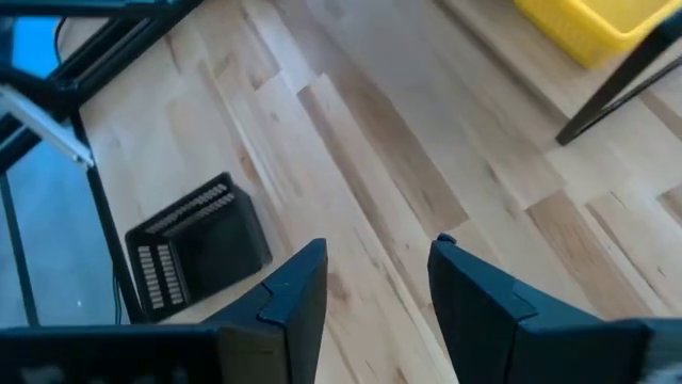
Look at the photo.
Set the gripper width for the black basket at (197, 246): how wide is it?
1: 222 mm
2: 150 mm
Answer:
2
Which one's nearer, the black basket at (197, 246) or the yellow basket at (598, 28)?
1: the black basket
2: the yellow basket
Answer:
2
